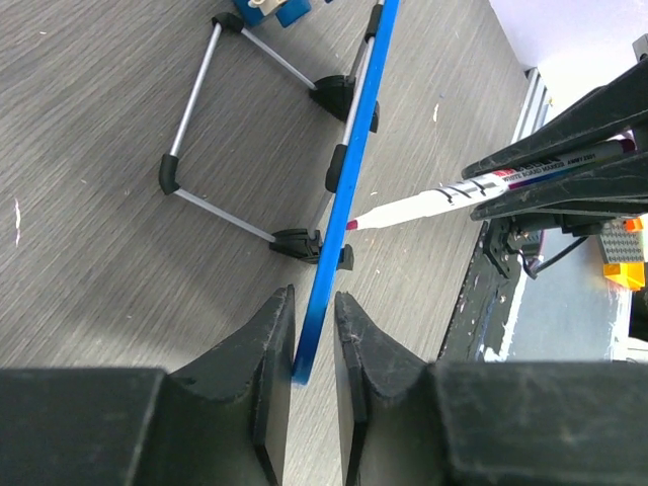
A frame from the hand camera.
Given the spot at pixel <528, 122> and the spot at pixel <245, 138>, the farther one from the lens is the spot at pixel <528, 122>.
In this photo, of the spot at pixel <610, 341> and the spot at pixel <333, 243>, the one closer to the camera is the spot at pixel <333, 243>.
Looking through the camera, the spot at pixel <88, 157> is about 260 millimeters away.
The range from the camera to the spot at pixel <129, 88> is 282 millimeters.
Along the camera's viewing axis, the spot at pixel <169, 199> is 292 millimeters out.
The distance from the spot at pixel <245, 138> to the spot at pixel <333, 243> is 220 millimeters.
